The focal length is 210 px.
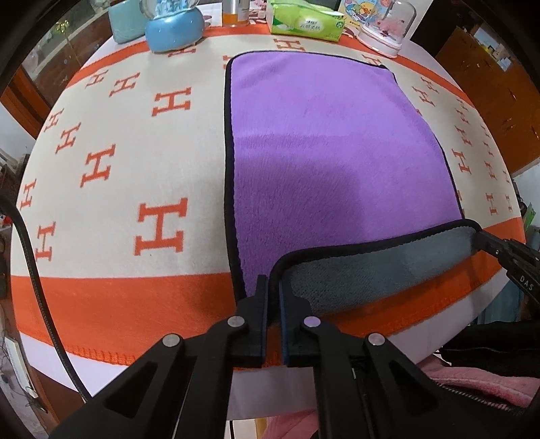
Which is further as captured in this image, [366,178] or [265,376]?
[366,178]

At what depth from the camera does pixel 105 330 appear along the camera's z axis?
0.124 meters

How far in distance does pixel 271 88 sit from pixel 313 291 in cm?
21.2

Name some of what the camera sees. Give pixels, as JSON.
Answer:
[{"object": "castle", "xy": [168, 8]}]

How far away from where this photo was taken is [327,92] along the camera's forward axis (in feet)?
0.672

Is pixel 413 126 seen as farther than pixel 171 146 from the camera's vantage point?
Yes

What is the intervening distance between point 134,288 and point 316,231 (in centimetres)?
15.6

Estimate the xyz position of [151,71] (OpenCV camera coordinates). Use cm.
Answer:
(-17.3, -23.2, 20.2)

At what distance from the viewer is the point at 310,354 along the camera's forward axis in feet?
0.202

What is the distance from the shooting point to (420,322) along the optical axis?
15.4 centimetres

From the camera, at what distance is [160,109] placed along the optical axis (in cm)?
18.3

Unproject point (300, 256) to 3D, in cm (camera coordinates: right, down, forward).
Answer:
(2.1, 1.8, 13.3)

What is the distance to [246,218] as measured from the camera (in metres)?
0.158

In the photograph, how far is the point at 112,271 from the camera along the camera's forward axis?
5.48 inches

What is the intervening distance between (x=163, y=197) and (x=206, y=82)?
15.6 cm

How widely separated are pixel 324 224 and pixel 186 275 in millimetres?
115

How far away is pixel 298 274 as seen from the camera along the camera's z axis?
0.429 feet

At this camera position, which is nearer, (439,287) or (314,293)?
(314,293)
